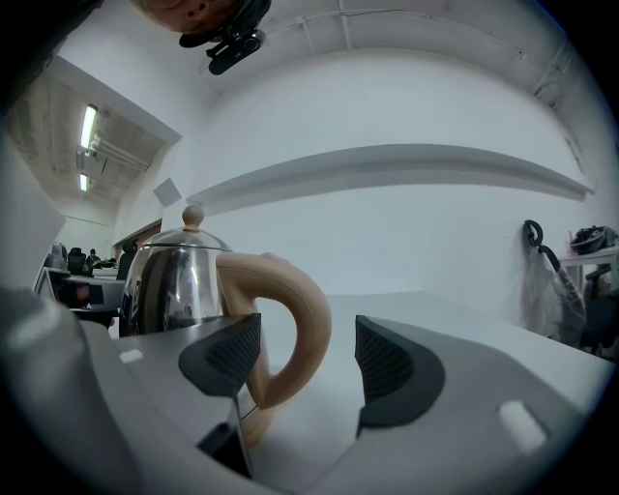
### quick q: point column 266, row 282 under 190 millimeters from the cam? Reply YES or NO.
YES

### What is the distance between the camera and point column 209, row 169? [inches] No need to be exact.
roughly 37 inches

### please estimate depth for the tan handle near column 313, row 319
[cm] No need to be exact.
roughly 10 centimeters

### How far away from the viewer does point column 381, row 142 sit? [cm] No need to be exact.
roughly 60 centimeters

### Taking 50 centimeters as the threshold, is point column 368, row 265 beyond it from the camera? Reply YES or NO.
YES

